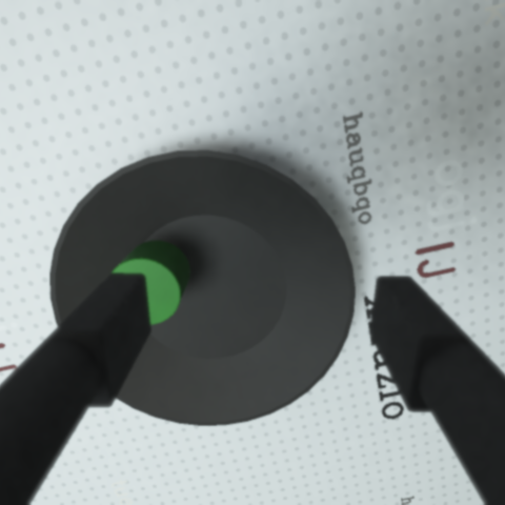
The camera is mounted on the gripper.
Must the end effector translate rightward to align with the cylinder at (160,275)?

No.

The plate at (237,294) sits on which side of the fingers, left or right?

For the plate at (237,294), it's left.

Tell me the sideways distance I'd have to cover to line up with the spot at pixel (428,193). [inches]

Maybe 3.8 inches right.

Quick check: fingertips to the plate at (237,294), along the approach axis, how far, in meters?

0.112 meters from the fingertips.

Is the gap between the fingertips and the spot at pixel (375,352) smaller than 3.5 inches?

No.

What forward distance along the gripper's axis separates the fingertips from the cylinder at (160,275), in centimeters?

Still 7.8 centimeters.

